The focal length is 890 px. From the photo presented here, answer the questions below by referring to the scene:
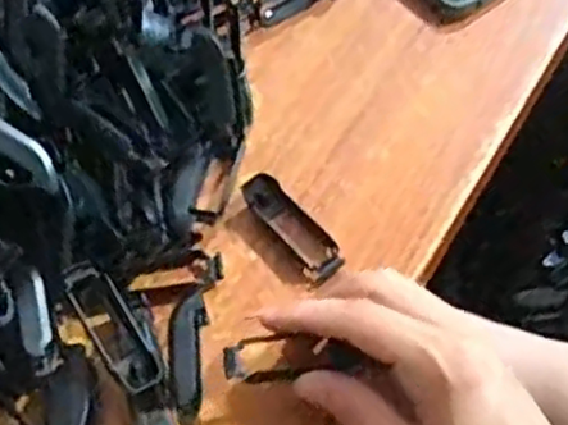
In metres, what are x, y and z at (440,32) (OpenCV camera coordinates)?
(0.079, -0.091, 0.446)

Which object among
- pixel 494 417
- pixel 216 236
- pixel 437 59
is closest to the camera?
pixel 494 417

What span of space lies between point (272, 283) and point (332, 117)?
0.092 meters

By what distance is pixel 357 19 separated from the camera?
45.0cm

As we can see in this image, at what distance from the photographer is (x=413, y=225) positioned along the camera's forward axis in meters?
0.393

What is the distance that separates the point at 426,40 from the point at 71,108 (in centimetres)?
18.0

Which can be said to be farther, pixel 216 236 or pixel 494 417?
pixel 216 236

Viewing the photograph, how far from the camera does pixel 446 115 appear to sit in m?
0.421

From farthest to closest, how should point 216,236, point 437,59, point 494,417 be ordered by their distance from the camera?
1. point 437,59
2. point 216,236
3. point 494,417

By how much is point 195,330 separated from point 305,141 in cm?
10.8

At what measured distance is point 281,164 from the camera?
40.8cm

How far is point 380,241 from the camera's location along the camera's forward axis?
15.29 inches

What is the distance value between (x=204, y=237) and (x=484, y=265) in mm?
497

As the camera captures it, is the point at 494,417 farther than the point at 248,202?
No

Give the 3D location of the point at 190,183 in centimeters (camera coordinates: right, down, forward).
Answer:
(-4.1, -1.3, 39.1)

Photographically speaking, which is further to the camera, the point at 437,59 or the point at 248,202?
the point at 437,59

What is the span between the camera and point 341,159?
0.410 m

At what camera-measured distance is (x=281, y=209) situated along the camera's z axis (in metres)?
0.392

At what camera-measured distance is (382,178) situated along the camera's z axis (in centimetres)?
40.4

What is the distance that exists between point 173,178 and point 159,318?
0.061m

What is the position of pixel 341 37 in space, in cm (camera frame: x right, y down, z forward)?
(2.9, -8.8, 44.5)

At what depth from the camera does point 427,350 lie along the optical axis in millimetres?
304

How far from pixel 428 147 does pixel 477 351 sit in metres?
0.135
